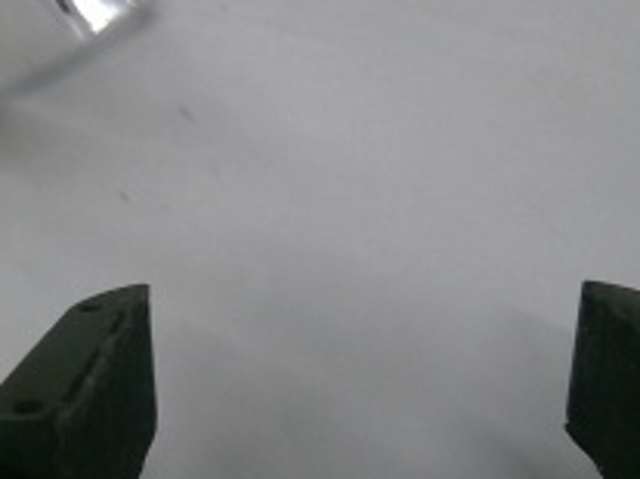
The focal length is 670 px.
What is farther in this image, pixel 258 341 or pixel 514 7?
pixel 514 7

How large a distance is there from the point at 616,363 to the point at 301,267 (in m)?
0.069

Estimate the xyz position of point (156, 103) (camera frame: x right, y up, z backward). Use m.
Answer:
(-0.040, 0.033, -0.165)

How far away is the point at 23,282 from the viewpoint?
136 millimetres

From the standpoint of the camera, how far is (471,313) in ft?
0.435

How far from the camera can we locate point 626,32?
179 millimetres

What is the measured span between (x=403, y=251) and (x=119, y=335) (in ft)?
0.246

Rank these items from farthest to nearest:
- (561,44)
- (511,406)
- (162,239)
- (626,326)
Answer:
(561,44) > (162,239) > (511,406) > (626,326)

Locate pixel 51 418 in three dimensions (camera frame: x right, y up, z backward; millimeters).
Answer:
(-25, -17, -61)

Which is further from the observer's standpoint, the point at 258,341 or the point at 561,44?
the point at 561,44

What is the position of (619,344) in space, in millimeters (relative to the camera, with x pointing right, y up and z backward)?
(37, -13, -82)

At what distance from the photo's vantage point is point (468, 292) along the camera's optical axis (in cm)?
13.5

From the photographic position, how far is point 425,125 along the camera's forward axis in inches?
6.32

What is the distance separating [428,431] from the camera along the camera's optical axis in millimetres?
119

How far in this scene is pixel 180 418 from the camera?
12.0cm

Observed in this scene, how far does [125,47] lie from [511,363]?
4.84 inches

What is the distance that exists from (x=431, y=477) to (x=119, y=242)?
0.079 m

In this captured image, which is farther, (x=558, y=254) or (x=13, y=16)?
(x=13, y=16)

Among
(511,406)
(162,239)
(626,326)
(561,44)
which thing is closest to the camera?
(626,326)

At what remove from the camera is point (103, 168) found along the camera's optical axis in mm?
153

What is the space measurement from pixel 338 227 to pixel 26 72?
90 mm

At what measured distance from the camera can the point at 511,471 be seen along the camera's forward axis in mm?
115

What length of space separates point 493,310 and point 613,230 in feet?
0.112
